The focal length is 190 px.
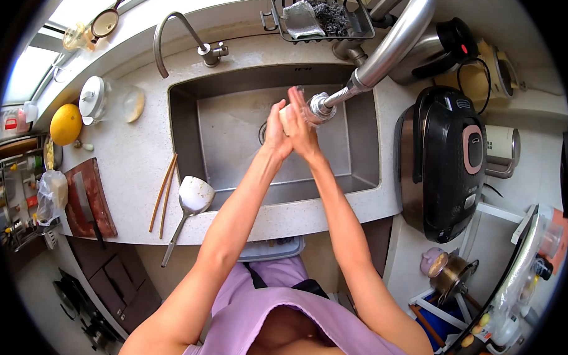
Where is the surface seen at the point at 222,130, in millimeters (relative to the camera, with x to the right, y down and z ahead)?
(-220, -168, 647)

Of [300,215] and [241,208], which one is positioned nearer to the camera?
[241,208]

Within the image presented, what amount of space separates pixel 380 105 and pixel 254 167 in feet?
1.240

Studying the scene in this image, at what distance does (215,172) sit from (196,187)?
0.219 meters

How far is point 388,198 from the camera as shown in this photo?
510 millimetres

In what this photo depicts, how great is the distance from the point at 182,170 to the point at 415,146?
660mm

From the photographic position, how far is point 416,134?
1.038 feet

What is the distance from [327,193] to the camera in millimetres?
367

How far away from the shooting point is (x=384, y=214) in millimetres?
519

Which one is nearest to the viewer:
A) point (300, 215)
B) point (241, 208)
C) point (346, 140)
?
point (241, 208)

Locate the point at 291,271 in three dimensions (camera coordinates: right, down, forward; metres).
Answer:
(0.025, 0.308, 0.574)

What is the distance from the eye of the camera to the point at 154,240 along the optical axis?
0.479 m

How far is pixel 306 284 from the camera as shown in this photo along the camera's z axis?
18.75 inches

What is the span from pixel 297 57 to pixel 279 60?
46mm

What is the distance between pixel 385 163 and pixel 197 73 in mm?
560

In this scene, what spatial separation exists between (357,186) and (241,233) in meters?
0.532

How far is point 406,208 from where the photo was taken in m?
0.400

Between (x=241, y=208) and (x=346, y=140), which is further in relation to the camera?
(x=346, y=140)

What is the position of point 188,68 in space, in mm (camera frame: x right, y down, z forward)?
(-248, -281, 390)

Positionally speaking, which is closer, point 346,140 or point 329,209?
point 329,209

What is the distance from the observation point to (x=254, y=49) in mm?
392

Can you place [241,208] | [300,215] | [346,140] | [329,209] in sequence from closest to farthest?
1. [241,208]
2. [329,209]
3. [300,215]
4. [346,140]

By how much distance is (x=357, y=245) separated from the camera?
0.335m
